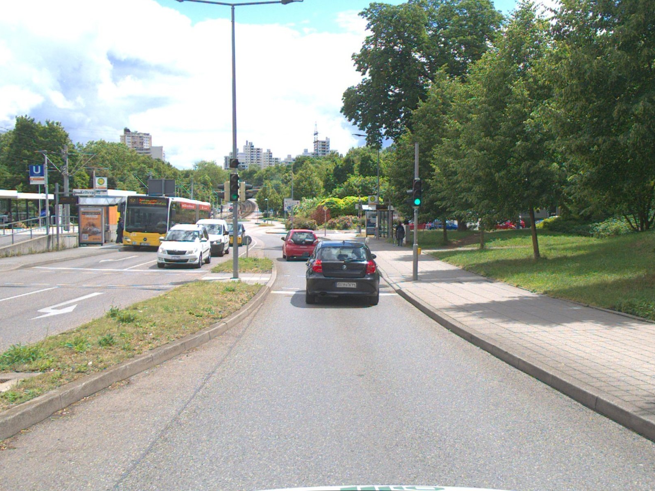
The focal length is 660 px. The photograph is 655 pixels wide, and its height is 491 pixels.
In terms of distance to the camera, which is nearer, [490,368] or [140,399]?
[140,399]

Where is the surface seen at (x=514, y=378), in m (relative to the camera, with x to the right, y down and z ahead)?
(2.16, 1.46, 7.54)

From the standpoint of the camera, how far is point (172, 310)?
12012mm

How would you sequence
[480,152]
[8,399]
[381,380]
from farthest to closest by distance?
[480,152] → [381,380] → [8,399]

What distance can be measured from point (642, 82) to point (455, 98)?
65.7ft

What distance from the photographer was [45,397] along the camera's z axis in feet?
19.5

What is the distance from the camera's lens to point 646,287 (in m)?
14.2

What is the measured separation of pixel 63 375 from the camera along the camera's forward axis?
272 inches

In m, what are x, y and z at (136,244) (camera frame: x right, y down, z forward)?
(-10.41, -0.07, 36.65)

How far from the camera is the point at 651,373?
7009 millimetres

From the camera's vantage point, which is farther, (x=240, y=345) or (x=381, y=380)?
(x=240, y=345)

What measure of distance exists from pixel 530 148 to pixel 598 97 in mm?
7661

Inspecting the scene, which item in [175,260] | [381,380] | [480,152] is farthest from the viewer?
[175,260]

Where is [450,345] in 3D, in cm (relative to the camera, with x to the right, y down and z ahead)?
(185, 144, 989)

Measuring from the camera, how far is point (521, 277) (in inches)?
752

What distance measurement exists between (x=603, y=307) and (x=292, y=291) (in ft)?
27.0

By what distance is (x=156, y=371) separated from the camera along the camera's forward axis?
782 centimetres

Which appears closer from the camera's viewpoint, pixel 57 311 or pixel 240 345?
pixel 240 345

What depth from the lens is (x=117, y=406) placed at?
6.22 meters

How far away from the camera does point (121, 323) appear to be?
34.2 feet

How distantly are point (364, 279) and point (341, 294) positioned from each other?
1.99 ft

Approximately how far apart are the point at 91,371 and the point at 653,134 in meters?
12.1

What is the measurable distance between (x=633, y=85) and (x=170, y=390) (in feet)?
38.5
